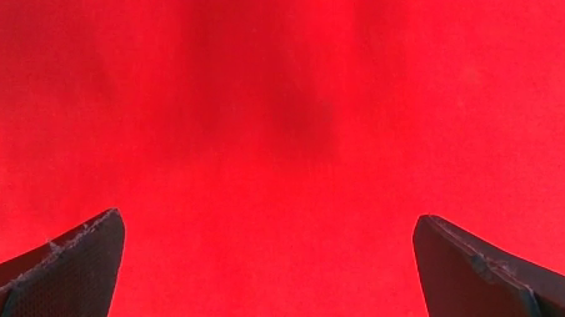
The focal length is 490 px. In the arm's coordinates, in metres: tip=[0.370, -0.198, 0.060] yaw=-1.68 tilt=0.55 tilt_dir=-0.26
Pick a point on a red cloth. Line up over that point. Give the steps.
Red cloth: at (278, 61)
Going straight down, the gripper lands at: (262, 172)
Gap right in the image ≈ 0.005 m
Gap up in the image ≈ 0.043 m
Image right, in the arm's axes = (cos(yaw), sin(yaw)) = (cos(-1.68), sin(-1.68)) = (-0.109, -0.994)
Image up, in the arm's axes = (-sin(yaw), cos(yaw)) = (0.994, -0.109)
Move = gap right × image right + gap up × image up = 0.005 × (-0.109, -0.994) + 0.043 × (0.994, -0.109) = (0.042, -0.010) m
Target = tip + move = (0.370, -0.198) + (0.042, -0.010) = (0.412, -0.208) m
Length of the move = √(0.042² + (-0.010)²) = 0.043 m
Already lined up (within 0.02 m)? 0.043 ≥ 0.02, so no
